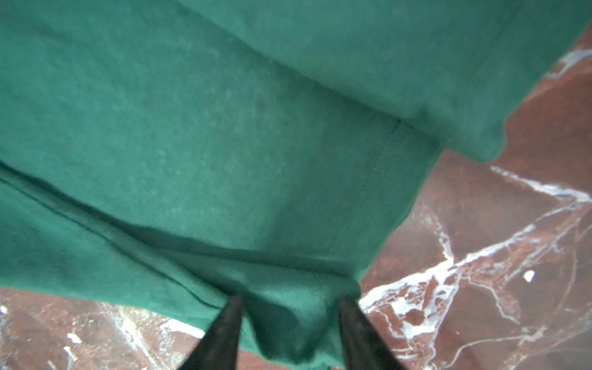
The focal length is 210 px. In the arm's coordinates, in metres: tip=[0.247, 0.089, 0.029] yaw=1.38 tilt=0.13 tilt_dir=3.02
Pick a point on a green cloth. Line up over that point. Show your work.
Green cloth: at (223, 143)
Spot straight below the gripper: (286, 295)
Offset right in the picture ≈ -0.026 m
Offset up in the picture ≈ 0.065 m
Picture right, in the arm's axes = (cos(yaw), sin(yaw)) = (cos(1.38), sin(1.38)) = (0.190, 0.982)
Picture up, in the arm's axes = (-sin(yaw), cos(yaw)) = (-0.982, 0.190)
Move = offset right × picture right + offset up × picture up = -0.026 × (0.190, 0.982) + 0.065 × (-0.982, 0.190) = (-0.069, -0.013) m
Target = tip + move = (0.247, 0.089) + (-0.069, -0.013) = (0.178, 0.076) m
Distance to move = √((-0.069)² + (-0.013)²) = 0.070 m
Lined up to begin with (within 0.02 m)? 0.070 ≥ 0.02, so no
